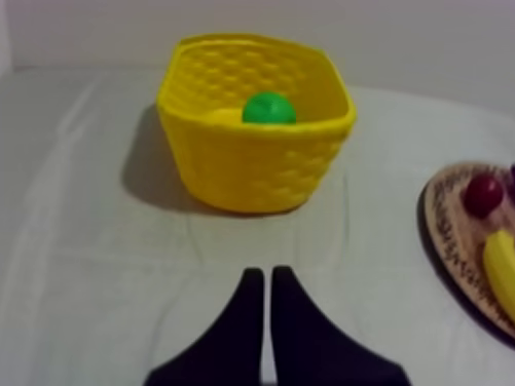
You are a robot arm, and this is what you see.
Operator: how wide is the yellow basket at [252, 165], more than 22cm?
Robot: No
